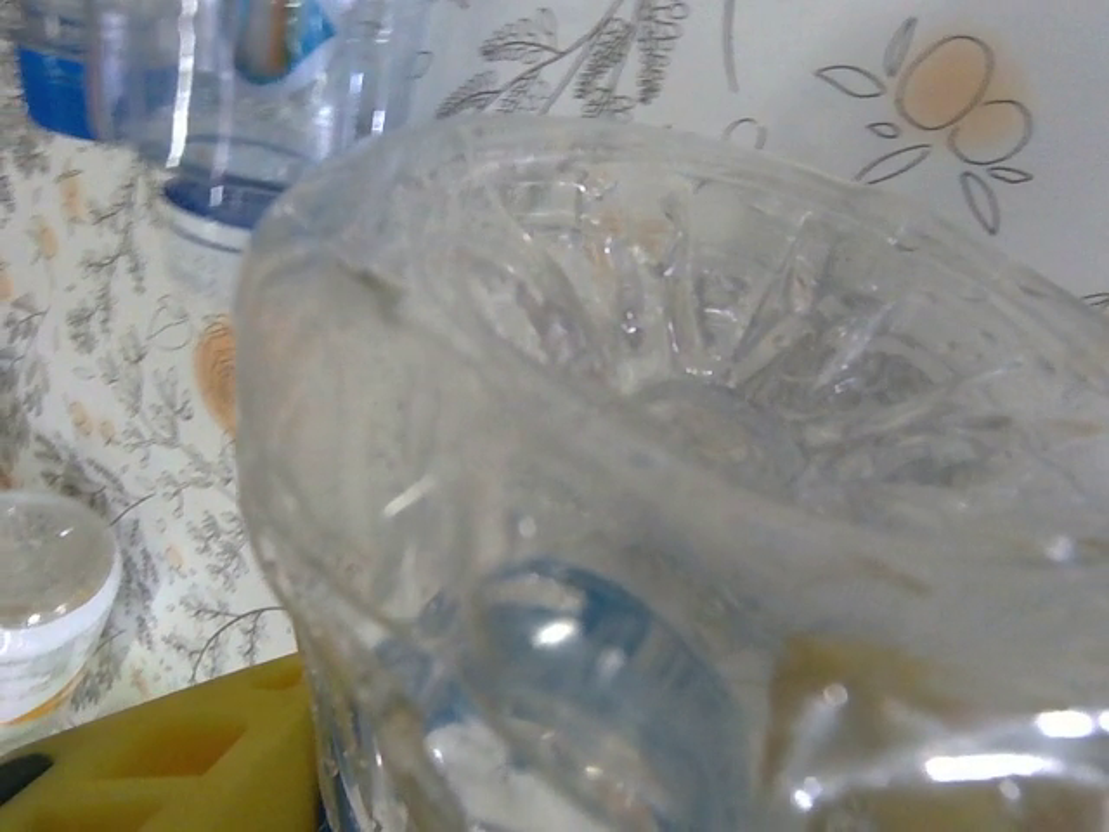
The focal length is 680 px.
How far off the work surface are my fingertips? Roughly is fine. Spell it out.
Fifty-seven millimetres.
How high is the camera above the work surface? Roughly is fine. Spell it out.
One hundred twenty-four millimetres.
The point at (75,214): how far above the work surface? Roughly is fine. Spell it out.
Zero millimetres.
